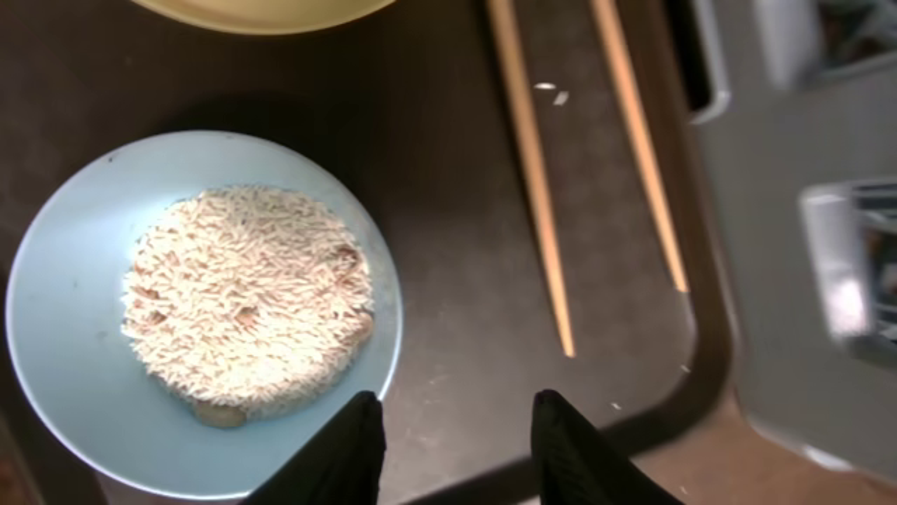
Laying a cloth over one half of the frame, left or right, which half leaves the rice covered?
Answer: Left
If the light blue bowl at column 107, row 408 swapped spots with whatever lies at the centre of the frame, would the light blue bowl at column 107, row 408 head right or left?
Answer: Right
